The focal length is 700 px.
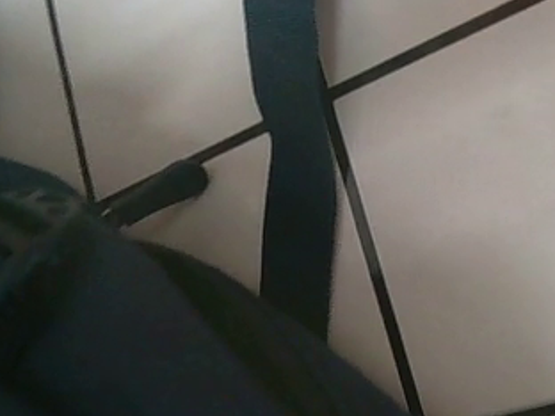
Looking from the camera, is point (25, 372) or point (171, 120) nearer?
point (25, 372)

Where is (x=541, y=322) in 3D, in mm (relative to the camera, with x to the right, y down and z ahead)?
(66, 29, 168)

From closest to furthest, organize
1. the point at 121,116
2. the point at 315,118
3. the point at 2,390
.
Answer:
the point at 2,390 → the point at 315,118 → the point at 121,116

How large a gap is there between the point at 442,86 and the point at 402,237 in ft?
0.140

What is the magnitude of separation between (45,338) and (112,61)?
11.5cm

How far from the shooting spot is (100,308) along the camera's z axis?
182 mm

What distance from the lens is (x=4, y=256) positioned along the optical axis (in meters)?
0.175

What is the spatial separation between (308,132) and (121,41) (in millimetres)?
86

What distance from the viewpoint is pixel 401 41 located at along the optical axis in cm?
19.4

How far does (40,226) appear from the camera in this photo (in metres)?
0.182

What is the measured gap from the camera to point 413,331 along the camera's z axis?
0.188m

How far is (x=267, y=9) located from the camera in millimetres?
218

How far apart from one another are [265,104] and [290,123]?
0.038 feet

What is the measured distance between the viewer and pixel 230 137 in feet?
0.743

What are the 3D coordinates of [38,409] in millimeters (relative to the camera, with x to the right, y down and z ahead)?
(-55, 47, 174)

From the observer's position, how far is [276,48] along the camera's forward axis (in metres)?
0.216

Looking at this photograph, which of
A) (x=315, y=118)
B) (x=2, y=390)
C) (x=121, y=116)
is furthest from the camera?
(x=121, y=116)

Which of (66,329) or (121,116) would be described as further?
(121,116)

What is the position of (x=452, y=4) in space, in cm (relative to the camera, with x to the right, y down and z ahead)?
(4.7, -5.5, 18.5)

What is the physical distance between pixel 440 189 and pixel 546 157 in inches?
1.17

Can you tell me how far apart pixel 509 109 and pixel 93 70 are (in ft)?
0.506

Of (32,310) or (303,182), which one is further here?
(303,182)

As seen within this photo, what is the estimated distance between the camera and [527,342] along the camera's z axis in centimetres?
17.0
